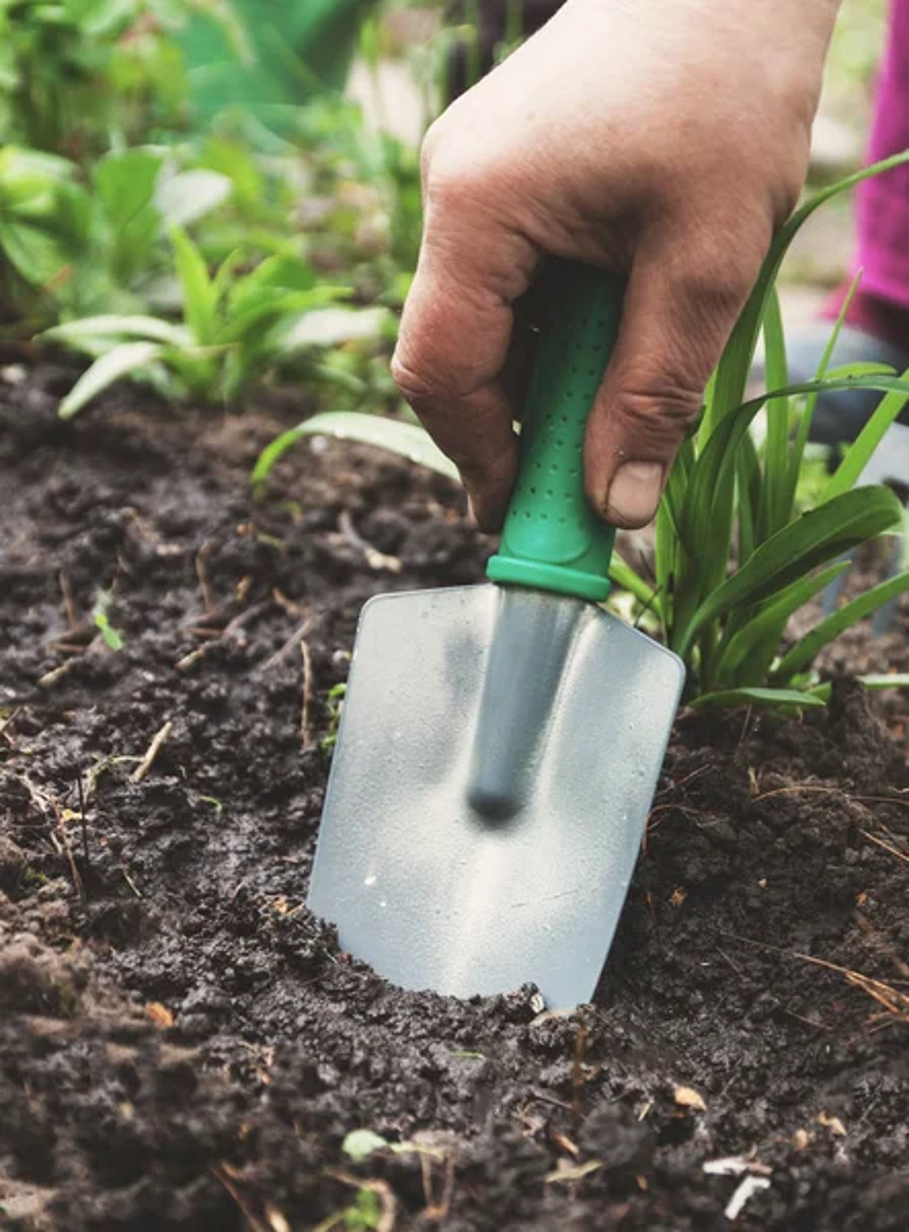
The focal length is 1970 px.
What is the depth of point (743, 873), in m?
0.523
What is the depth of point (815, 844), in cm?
52.5
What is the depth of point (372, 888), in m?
0.520
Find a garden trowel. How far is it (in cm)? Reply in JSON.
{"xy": [501, 725], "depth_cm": 52.2}
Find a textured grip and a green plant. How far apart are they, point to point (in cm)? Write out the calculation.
Textured grip: at (557, 442), depth ~ 51.1 cm
Green plant: at (216, 331), depth ~ 71.3 cm
Difference across the image ~ 12.7 cm
Depth difference = 71.3 - 51.1 = 20.2 cm
Distance = sqrt(difference across the image**2 + depth difference**2) = sqrt(12.7**2 + 20.2**2) = 23.9 cm
